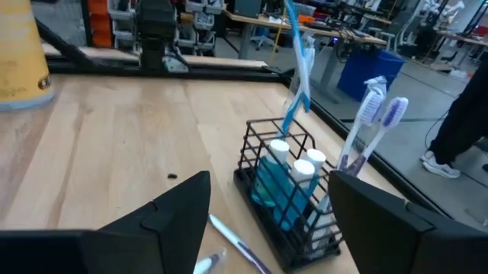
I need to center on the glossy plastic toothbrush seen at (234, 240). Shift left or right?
left
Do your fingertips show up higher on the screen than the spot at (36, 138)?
no
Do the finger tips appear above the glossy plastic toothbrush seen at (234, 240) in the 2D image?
yes
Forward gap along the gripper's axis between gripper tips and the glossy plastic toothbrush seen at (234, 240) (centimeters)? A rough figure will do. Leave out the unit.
12
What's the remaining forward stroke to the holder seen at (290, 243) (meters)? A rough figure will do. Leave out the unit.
0.11
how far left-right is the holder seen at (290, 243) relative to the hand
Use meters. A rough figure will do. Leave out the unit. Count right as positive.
+0.04
